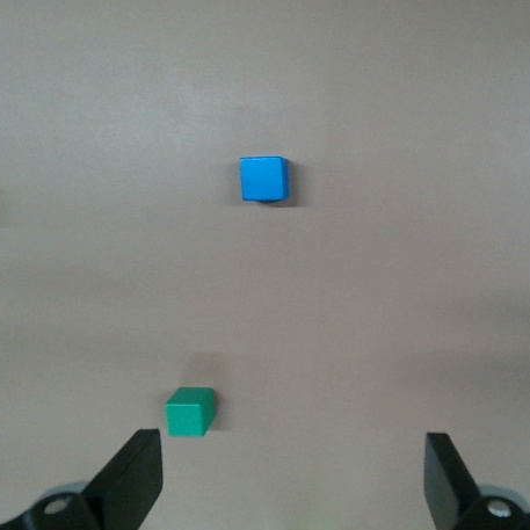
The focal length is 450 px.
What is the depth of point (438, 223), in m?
0.576
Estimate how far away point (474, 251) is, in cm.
58.2
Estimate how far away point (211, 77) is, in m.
0.551
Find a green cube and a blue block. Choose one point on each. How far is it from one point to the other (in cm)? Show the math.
Green cube: pixel (191, 411), depth ~ 60.0 cm
Blue block: pixel (263, 179), depth ~ 52.9 cm
Offset across the image ~ 31.4 cm
Depth offset = 60.0 - 52.9 = 7.1 cm
Distance = sqrt(offset across the image**2 + depth offset**2) = sqrt(31.4**2 + 7.1**2) = 32.2 cm
